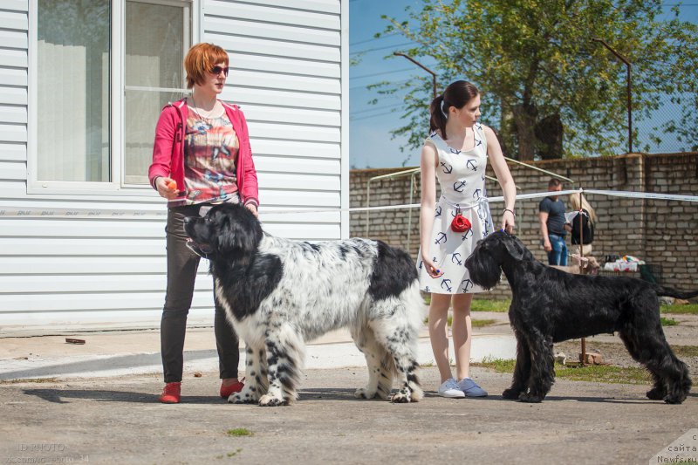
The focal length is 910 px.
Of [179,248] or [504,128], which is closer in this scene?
[179,248]

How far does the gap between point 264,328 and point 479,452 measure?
5.75 ft

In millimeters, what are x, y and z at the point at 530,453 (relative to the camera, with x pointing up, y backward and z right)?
(-942, -3893, 773)

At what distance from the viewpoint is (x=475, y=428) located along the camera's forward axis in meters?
4.54

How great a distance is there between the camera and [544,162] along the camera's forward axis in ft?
61.1

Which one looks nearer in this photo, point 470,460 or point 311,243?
point 470,460

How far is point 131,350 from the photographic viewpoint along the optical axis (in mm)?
7184

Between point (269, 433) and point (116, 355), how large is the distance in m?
2.81

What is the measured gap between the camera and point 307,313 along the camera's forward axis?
17.6ft

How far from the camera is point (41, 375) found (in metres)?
6.30

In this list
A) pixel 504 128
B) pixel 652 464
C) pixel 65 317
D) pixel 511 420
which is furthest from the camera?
pixel 504 128

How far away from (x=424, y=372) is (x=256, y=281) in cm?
259

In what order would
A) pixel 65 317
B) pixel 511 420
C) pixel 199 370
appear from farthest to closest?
pixel 65 317
pixel 199 370
pixel 511 420

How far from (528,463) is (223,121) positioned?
2883 mm

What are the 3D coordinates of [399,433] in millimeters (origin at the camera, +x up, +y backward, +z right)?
(-970, -4410, 243)

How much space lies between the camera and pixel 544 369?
553cm

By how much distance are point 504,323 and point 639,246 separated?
5969 mm

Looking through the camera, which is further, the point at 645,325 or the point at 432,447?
the point at 645,325

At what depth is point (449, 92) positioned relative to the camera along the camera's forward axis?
19.2 feet

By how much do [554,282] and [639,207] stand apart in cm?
1222

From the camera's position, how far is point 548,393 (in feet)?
19.5

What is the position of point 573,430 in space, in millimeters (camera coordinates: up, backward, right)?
(-973, -4480, 1104)

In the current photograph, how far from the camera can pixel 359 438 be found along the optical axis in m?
4.27
